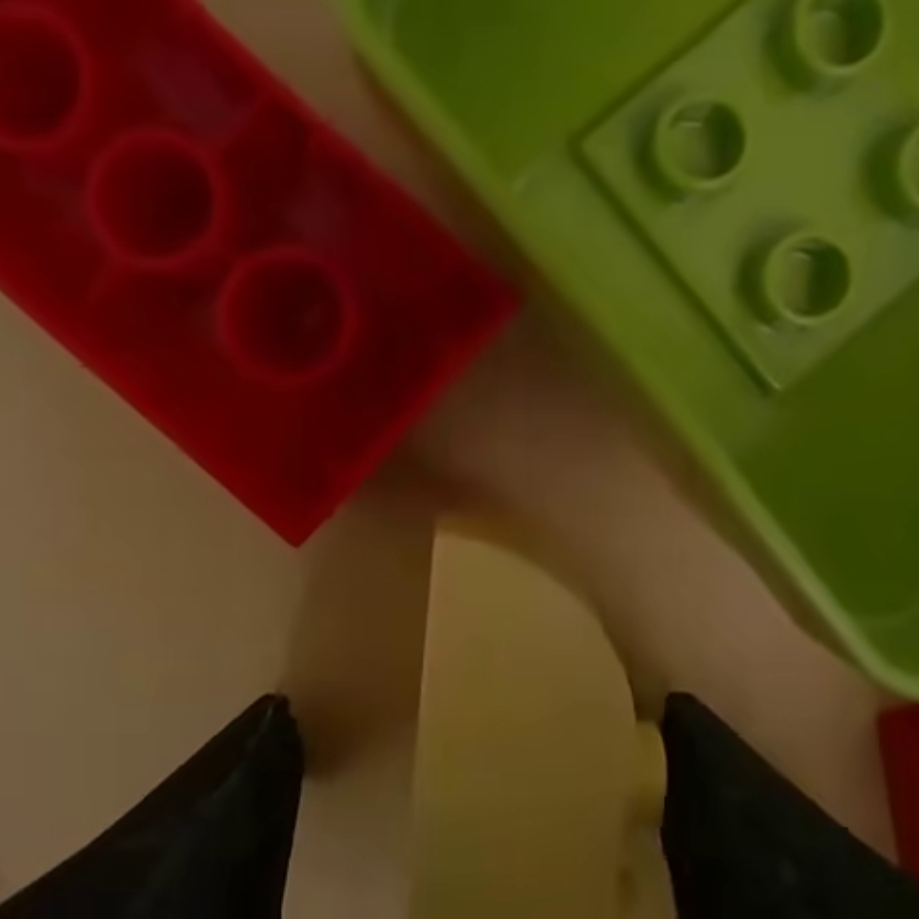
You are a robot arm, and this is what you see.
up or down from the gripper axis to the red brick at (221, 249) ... Up
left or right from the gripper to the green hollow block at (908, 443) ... Right
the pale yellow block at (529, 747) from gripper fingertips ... 2cm
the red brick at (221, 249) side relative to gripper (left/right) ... Left
